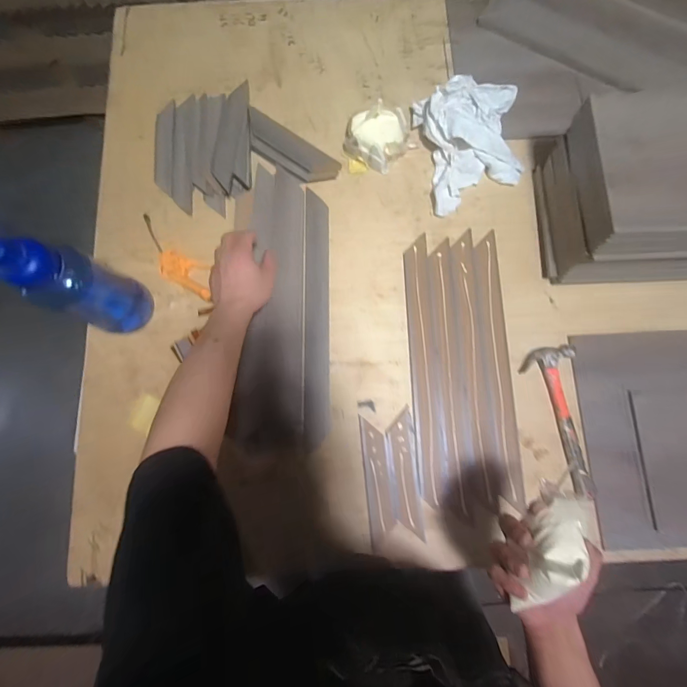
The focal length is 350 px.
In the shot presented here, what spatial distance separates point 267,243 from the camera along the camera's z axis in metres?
0.651

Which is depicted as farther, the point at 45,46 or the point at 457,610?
the point at 45,46

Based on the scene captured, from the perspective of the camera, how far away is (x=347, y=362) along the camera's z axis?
65.8cm

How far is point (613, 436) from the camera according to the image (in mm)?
649

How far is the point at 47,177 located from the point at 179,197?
1771 mm

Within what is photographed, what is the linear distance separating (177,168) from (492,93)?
657 millimetres

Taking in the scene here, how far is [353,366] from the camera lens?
65.6 cm

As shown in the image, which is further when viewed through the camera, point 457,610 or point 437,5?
point 437,5

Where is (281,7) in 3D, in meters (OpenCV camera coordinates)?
(-0.146, -0.788, 0.816)

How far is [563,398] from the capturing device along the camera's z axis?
637 millimetres

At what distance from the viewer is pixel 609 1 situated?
767 millimetres

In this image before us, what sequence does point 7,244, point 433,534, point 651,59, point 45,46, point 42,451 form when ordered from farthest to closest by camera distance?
point 42,451, point 45,46, point 651,59, point 433,534, point 7,244

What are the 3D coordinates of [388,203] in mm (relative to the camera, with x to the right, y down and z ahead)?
(93, -289, 722)

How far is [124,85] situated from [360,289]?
27.69 inches

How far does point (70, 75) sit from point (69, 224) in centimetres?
78.3

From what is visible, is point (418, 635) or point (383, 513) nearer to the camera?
point (383, 513)

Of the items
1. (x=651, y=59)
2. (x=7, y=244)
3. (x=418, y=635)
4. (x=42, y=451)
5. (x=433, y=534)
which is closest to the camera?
(x=7, y=244)

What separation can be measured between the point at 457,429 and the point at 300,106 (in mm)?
744

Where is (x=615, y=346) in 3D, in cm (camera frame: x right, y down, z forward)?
(49.7, 0.5, 63.7)

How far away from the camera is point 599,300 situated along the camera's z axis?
760mm

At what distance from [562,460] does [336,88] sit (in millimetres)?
884

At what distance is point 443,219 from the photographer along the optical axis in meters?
0.710

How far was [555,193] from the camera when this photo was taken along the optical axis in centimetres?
65.3
